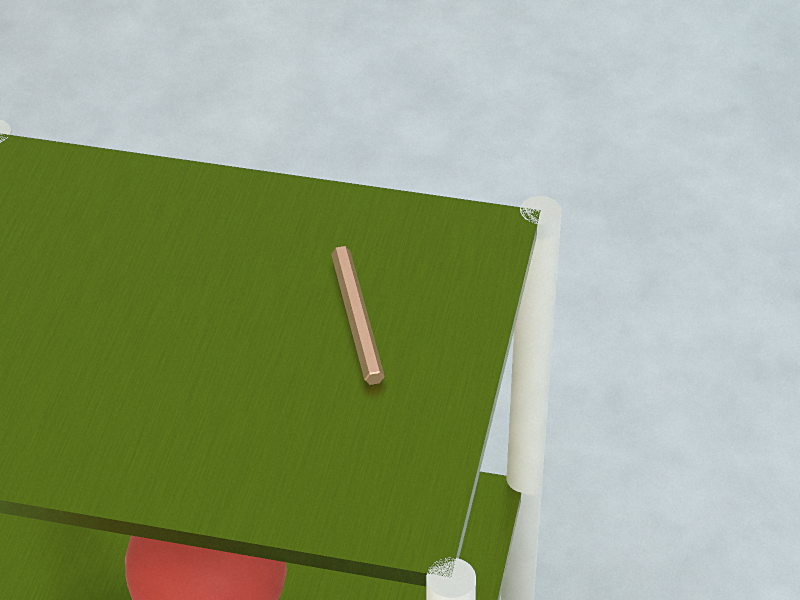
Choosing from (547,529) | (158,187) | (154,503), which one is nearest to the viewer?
(154,503)

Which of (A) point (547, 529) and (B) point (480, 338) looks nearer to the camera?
(B) point (480, 338)

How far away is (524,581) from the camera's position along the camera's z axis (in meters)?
1.165

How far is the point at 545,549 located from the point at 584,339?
0.201m

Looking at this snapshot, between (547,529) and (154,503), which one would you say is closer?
(154,503)

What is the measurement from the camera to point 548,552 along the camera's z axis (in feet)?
4.410

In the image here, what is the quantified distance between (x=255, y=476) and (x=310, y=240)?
147 mm

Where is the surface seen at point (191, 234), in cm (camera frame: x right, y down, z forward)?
(-10.1, -3.2, 95.2)

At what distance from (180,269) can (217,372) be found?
7.0 centimetres

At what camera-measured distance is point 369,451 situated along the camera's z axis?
85.6 cm

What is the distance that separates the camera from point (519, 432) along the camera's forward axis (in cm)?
106.9

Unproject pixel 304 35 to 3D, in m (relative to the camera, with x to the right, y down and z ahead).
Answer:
(-0.085, -0.234, 1.743)

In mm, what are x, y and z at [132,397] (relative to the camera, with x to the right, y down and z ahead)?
(-120, 44, 879)

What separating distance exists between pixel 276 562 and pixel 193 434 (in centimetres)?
16.3

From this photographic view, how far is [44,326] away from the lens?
910 mm

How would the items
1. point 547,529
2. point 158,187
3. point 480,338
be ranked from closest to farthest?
1. point 480,338
2. point 158,187
3. point 547,529

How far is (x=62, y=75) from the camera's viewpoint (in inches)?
67.16

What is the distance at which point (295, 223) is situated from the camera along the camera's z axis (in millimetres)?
957

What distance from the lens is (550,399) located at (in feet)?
4.728

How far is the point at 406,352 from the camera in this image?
2.944 ft

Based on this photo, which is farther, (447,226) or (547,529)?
(547,529)

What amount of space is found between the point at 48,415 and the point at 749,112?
36.87 inches

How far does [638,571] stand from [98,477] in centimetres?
57.6
